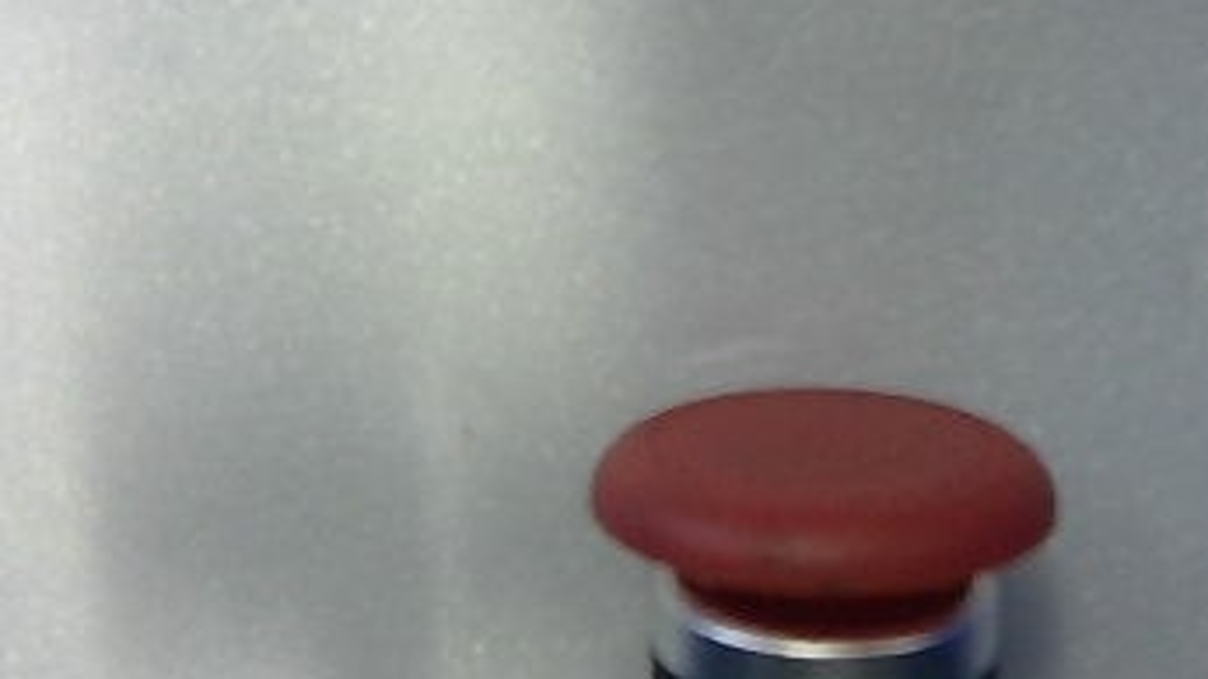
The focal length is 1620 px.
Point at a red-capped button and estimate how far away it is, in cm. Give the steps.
Position in the image: (852, 512)
Opposite edges: (592, 491), (1053, 527)
Size in the image = sqrt((1053 - 592)^2 + (527 - 491)^2) = 462 px
True size: about 3.8 cm
Distance = focal length * true size / size in the image = 1620 * 3.8 / 462 = 13.3 cm
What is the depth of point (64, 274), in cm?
15.5
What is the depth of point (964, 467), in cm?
13.4
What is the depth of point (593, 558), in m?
0.157
